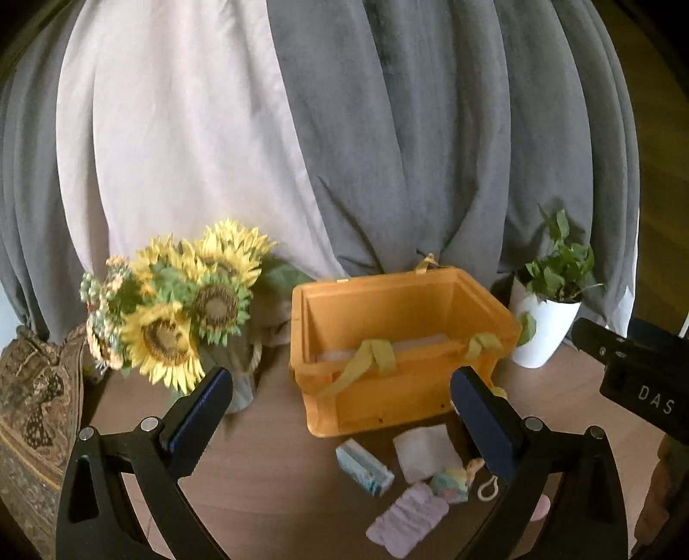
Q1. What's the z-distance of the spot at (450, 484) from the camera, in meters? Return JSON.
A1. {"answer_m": 0.215}

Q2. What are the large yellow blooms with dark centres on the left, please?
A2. Sunflowers

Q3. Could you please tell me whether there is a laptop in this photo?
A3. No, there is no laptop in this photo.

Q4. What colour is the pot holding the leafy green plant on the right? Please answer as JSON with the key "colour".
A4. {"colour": "white"}

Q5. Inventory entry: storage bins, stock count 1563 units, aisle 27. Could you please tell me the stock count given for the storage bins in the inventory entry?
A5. The stock count given for the storage bins is 1563 units.

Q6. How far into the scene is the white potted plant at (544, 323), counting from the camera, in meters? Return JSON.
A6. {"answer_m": 0.332}

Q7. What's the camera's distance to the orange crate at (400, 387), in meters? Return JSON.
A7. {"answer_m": 0.304}

